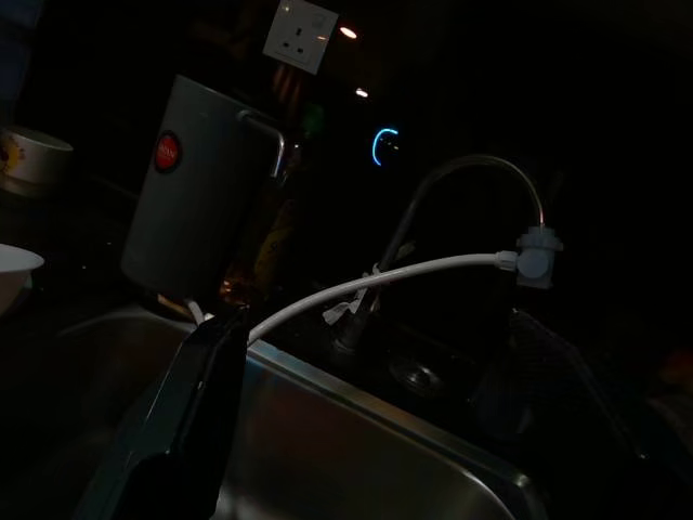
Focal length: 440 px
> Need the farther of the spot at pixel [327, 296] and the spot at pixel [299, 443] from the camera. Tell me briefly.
It's the spot at pixel [299, 443].
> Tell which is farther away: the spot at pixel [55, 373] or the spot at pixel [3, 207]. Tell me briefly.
The spot at pixel [3, 207] is deeper.
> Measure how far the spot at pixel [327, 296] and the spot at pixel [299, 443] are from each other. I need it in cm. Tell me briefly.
Looks like 20.0cm.
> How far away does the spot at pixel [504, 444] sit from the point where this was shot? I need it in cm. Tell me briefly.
The depth is 52.7cm.
